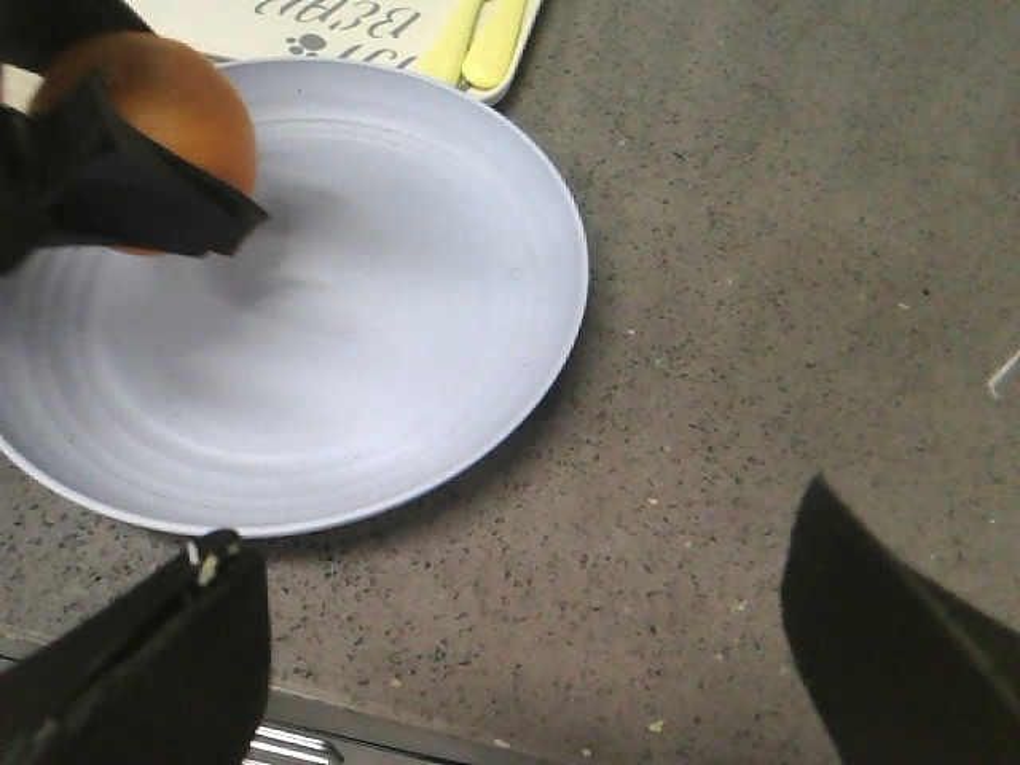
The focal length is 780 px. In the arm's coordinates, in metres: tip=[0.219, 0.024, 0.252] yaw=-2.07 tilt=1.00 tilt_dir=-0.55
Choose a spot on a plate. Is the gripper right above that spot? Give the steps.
Plate: at (289, 386)
Spot straight below the gripper: (496, 761)
Offset right in the image ≈ -0.076 m
Offset up in the image ≈ 0.123 m
Image right, in the arm's axes = (cos(yaw), sin(yaw)) = (cos(-2.07), sin(-2.07)) = (-0.479, -0.878)
Image up, in the arm's axes = (-sin(yaw), cos(yaw)) = (0.878, -0.479)
Move = offset right × image right + offset up × image up = -0.076 × (-0.479, -0.878) + 0.123 × (0.878, -0.479) = (0.144, 0.008) m
New position = tip + move = (0.219, 0.024) + (0.144, 0.008) = (0.363, 0.032) m
Length of the move = √(0.144² + 0.008²) = 0.144 m
Lined up (within 0.02 m)? 0.144 ≥ 0.02, so no
